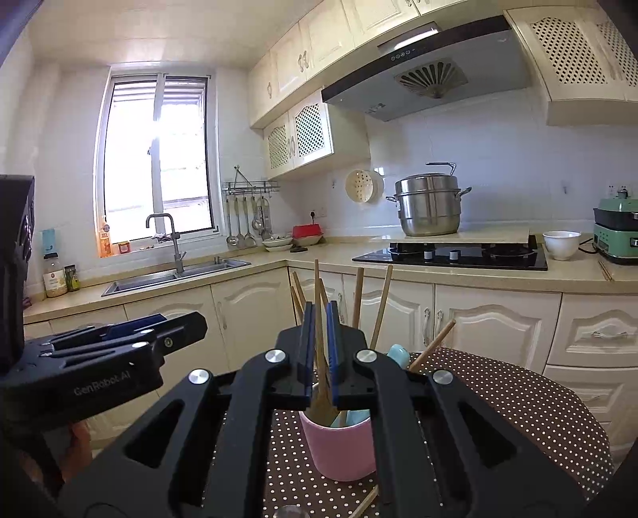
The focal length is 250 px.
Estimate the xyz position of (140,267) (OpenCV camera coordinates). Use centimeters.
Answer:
(-112.3, 13.6, 122.9)

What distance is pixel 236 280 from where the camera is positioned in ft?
3.625

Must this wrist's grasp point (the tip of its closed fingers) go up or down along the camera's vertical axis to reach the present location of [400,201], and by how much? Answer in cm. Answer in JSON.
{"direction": "up", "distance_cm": 21.9}

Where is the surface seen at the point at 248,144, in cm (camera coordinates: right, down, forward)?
(-54.4, -77.5, 169.9)

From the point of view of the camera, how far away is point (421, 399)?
0.060m

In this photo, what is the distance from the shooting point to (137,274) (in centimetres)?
119.7

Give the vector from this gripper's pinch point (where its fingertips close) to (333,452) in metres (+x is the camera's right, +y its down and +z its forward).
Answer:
(0.011, 0.150, 0.036)

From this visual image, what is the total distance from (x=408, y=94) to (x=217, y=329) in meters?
1.425

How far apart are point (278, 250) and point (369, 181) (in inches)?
29.90

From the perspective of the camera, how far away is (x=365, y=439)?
0.166m

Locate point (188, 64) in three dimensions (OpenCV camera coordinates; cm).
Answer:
(-103.3, -141.6, 131.3)

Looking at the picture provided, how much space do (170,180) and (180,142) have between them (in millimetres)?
296

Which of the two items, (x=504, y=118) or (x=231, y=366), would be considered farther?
(x=231, y=366)

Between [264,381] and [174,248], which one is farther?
[174,248]

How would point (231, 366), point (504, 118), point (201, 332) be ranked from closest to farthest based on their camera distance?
point (201, 332)
point (504, 118)
point (231, 366)

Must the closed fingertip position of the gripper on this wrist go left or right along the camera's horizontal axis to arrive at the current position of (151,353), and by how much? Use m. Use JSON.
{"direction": "left", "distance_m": 0.069}

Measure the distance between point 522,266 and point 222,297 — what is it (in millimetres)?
1172

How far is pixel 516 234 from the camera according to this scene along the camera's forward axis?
654 millimetres

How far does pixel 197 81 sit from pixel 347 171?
1.449 m

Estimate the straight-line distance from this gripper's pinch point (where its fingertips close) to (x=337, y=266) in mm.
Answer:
865

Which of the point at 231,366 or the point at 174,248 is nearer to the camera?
the point at 231,366

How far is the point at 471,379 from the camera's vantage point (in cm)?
29.7

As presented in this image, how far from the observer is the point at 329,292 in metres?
1.057

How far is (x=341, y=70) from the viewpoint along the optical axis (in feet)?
3.401

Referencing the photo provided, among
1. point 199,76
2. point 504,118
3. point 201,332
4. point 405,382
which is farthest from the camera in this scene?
point 199,76

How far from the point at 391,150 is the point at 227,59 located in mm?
1468

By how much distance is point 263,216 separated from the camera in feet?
5.874
